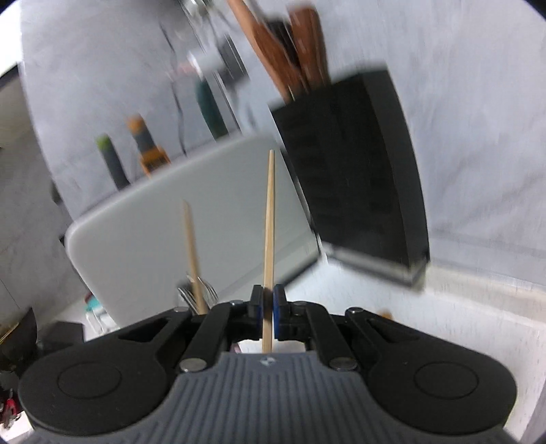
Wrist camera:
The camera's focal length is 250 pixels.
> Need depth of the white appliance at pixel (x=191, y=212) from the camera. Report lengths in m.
0.368
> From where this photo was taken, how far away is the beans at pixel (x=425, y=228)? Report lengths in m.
can't see any beans
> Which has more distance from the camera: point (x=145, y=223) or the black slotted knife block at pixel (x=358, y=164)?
point (x=145, y=223)
